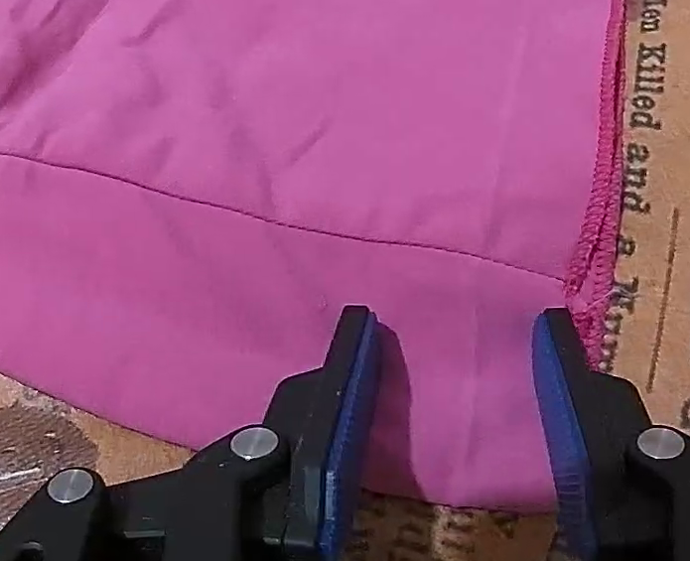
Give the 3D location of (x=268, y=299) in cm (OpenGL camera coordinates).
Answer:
(-1.6, -0.4, -12.8)

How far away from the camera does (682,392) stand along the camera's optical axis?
11.5 cm

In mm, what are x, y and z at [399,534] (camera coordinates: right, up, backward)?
(9, -49, -109)

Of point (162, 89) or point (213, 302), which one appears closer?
point (213, 302)

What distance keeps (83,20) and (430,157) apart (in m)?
0.131

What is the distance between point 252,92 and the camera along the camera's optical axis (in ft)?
0.499

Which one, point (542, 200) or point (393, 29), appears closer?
point (542, 200)

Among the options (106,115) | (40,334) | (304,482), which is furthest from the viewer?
(106,115)

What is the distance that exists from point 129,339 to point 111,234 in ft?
0.089

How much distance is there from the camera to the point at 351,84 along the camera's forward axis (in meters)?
0.149

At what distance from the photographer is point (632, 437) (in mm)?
78

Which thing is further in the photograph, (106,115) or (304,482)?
(106,115)

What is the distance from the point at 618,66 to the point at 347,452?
119 mm

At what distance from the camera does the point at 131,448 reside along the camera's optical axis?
0.114m

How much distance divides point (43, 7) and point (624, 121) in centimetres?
19.3

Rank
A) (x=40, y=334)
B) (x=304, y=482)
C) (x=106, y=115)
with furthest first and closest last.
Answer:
(x=106, y=115), (x=40, y=334), (x=304, y=482)

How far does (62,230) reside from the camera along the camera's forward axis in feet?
0.455

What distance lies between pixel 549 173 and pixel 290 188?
5.8 centimetres

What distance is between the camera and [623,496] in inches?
2.81

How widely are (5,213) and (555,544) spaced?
5.80 inches

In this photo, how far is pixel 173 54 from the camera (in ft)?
0.535

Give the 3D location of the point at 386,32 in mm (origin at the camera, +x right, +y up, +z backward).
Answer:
(10, 66, -155)

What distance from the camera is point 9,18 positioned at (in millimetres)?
183
